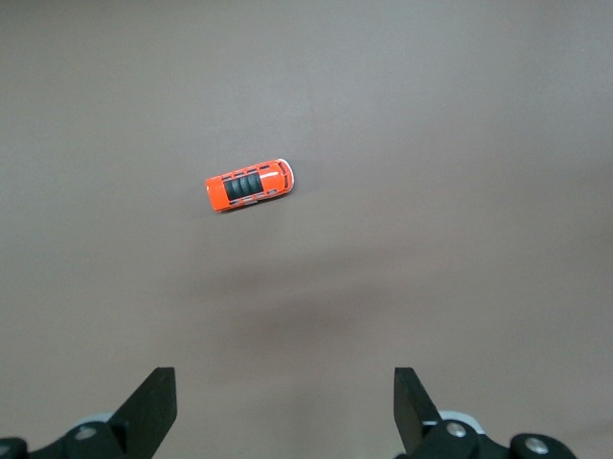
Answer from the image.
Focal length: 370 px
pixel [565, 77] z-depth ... 21.4 inches
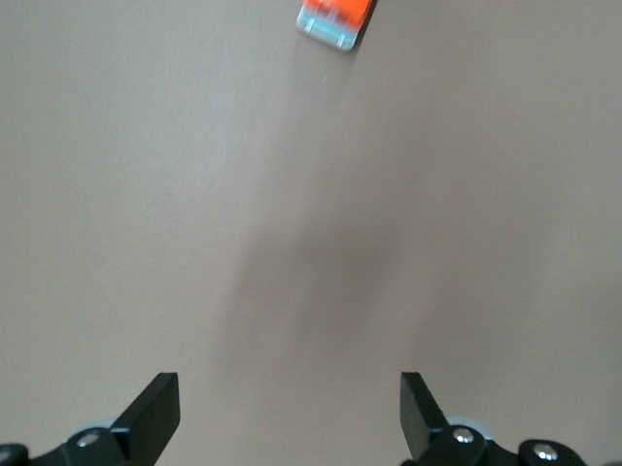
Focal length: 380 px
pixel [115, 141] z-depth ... 11.9 inches
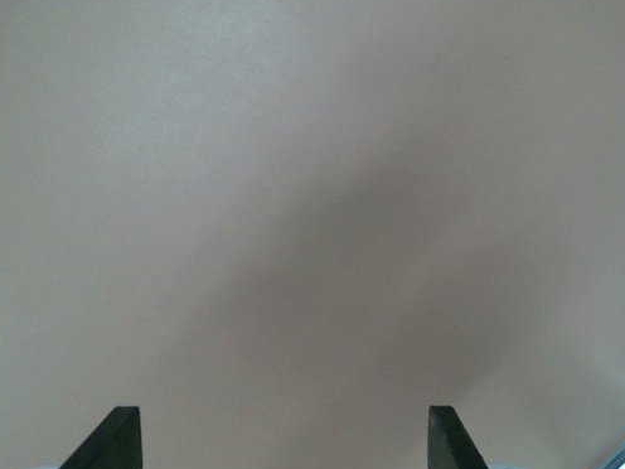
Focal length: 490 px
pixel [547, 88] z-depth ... 18.2 inches
